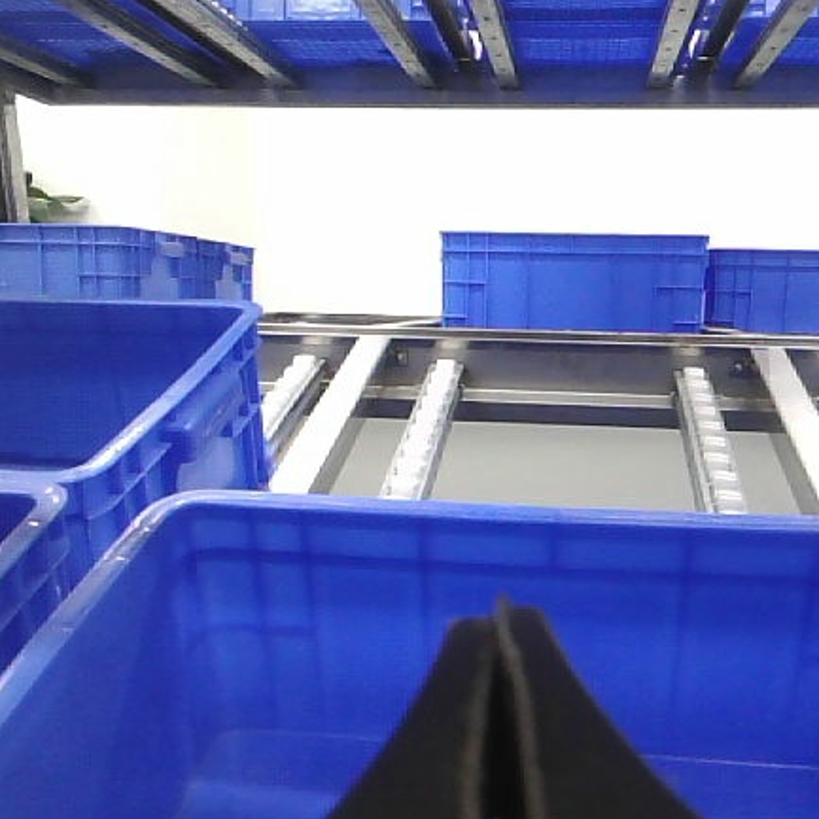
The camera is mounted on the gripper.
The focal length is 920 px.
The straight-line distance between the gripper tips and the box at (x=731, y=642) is 40.1 cm.
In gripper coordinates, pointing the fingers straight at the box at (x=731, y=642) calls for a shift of 13.0 cm to the right and 20.6 cm down.
